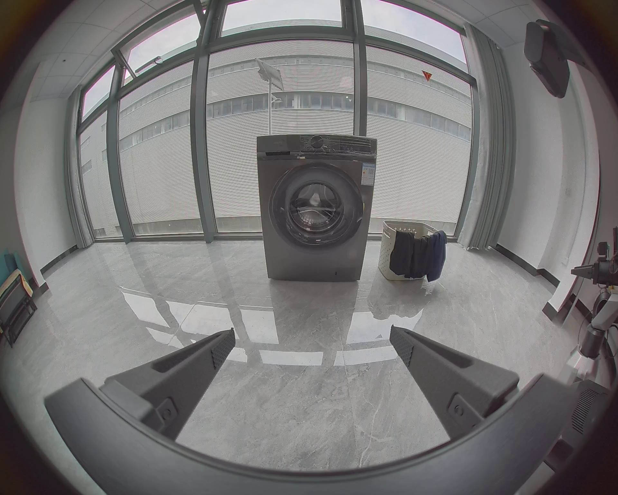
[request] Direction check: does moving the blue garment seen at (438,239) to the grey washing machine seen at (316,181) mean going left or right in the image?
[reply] left
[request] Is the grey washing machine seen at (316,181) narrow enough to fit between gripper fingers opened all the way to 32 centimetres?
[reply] no
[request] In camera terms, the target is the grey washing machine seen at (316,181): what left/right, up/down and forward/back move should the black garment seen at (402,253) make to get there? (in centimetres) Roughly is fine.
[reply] left by 51 centimetres, up by 36 centimetres and back by 11 centimetres
